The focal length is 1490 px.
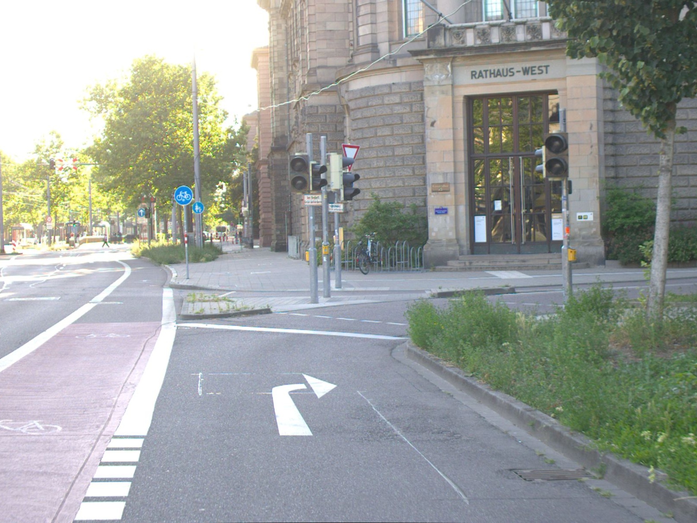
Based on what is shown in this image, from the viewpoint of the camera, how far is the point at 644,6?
15909 mm

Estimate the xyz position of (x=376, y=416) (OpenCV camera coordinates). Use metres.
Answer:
(0.24, 1.33, 12.95)

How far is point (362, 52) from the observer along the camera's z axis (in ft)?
188

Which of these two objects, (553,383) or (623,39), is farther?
(623,39)

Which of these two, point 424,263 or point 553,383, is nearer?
point 553,383

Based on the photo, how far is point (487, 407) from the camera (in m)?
13.7

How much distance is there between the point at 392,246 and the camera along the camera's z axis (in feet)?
155

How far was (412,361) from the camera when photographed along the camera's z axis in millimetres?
18516

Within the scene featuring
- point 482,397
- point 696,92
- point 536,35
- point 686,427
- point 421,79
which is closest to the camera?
point 686,427

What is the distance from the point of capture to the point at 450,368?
16.3m

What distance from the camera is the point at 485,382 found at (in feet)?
47.6

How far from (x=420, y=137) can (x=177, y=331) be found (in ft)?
87.3

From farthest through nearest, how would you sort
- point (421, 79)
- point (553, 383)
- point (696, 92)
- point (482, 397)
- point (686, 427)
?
1. point (421, 79)
2. point (696, 92)
3. point (482, 397)
4. point (553, 383)
5. point (686, 427)

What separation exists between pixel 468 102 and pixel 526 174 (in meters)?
2.91

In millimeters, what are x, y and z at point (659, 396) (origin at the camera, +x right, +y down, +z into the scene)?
(2455, 1057, 11817)

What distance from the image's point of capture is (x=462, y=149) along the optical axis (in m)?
47.3

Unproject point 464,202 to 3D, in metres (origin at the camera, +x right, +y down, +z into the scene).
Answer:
(3.67, -1.87, 47.32)

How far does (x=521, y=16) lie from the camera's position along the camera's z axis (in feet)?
160

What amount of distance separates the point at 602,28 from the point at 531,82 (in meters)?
30.2

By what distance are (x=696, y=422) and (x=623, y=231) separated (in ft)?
120

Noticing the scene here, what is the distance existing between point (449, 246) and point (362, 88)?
7730mm

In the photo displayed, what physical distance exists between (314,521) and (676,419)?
2884 mm
